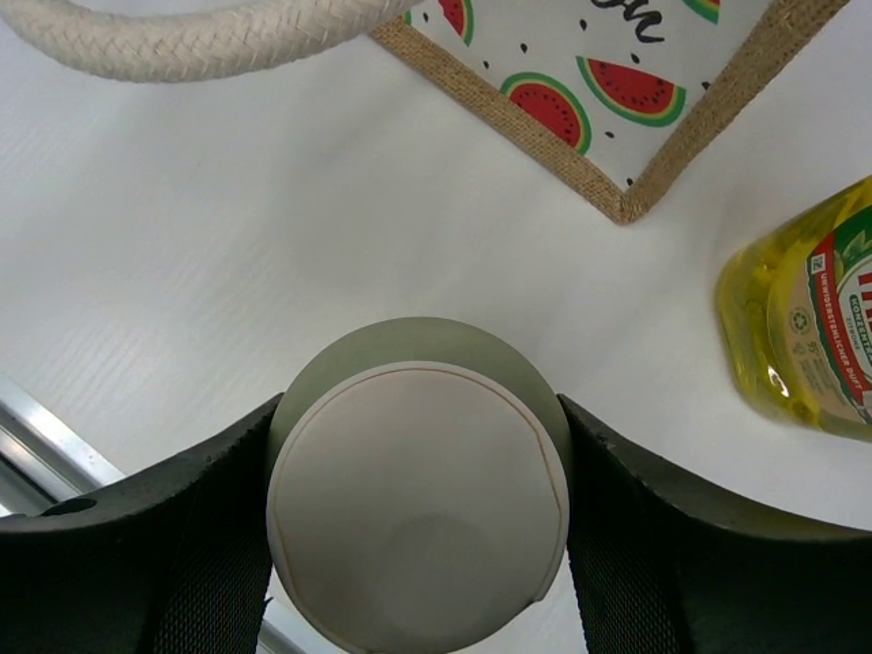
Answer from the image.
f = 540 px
Question: What distance lies between the white lid and the tips of the gripper?
[1] 3 cm [2] 6 cm
Answer: [2] 6 cm

Question: Left/right offset of the bottle at (x=795, y=293) with respect to the end effector?
[1] right: 13 cm [2] left: 13 cm
Answer: [1] right: 13 cm

Question: What's the approach-axis offset to the bottle at (x=795, y=293) from the fingertips?
[1] 5 cm [2] 11 cm [3] 4 cm [4] 8 cm
Answer: [1] 5 cm

